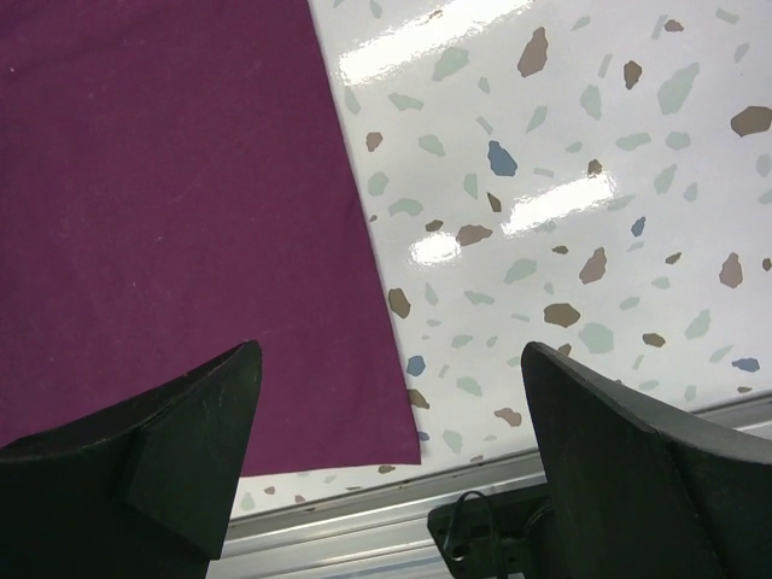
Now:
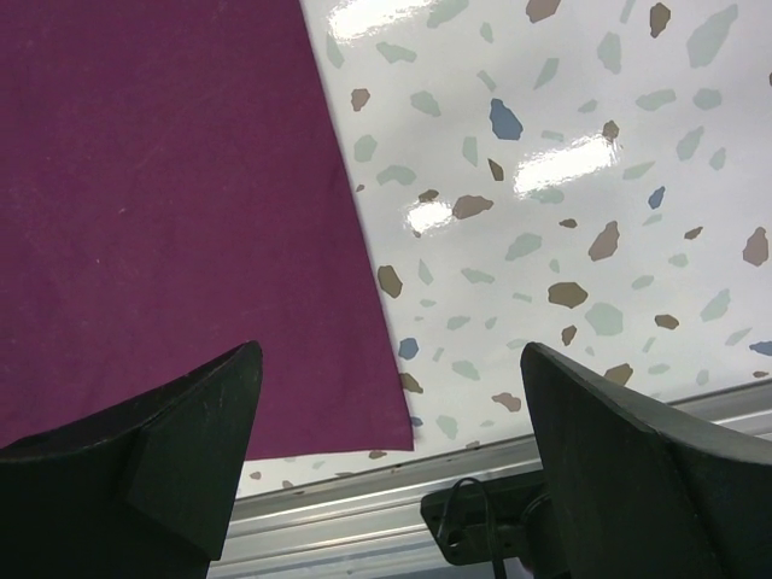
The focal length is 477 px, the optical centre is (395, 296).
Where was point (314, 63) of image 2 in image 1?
[334, 111]
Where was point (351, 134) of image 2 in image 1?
[366, 171]
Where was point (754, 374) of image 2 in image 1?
[738, 389]
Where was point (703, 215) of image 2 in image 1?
[681, 242]
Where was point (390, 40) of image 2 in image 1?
[400, 91]
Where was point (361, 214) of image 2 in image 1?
[373, 241]
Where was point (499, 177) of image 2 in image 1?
[497, 209]
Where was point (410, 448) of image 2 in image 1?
[418, 462]
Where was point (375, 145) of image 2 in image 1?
[387, 181]
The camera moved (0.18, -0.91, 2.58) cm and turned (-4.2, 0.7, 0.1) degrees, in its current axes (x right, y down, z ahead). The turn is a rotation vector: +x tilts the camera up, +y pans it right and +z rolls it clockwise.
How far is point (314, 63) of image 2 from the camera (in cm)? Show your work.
Match in image 1: (334, 111)
Lens distortion: small
Corrected for the turn = (334, 111) rotated by (4.2, -0.7, -0.1) degrees = (326, 69)
Parallax in x = 326 - 314 = 12 px
Pixels from centre = 326 - 395 = -69 px
Depth = (focal length · move right - pixels from centre · move ahead) / parallax = (477 · 0.18 - (-69) · 2.58) / 12 = (85.86 - (-178.02)) / 12 = 263.88 / 12 = 22.0 cm
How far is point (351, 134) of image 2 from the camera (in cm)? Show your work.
Match in image 1: (366, 171)
Lens distortion: small
Corrected for the turn = (366, 171) rotated by (4.2, -0.7, -0.1) degrees = (359, 133)
Parallax in x = 359 - 351 = 8 px, too small to triangulate
Depth ≈ 23.5 cm
